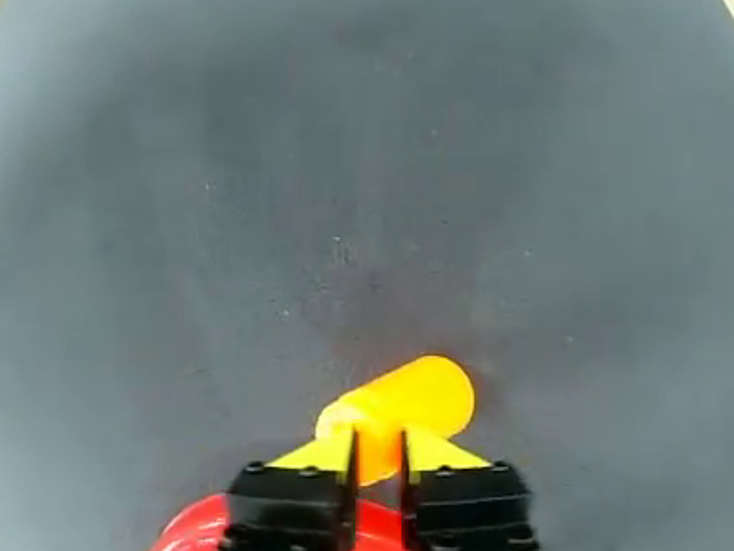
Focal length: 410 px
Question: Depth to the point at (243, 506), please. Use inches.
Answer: around 3.0 in

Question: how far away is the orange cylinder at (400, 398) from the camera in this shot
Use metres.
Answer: around 0.126 m

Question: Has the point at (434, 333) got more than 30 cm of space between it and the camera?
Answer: no

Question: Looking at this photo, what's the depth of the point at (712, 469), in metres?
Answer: around 0.134 m

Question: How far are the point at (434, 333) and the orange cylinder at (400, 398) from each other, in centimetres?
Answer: around 3.6 cm

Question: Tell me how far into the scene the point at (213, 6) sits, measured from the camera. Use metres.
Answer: around 0.178 m

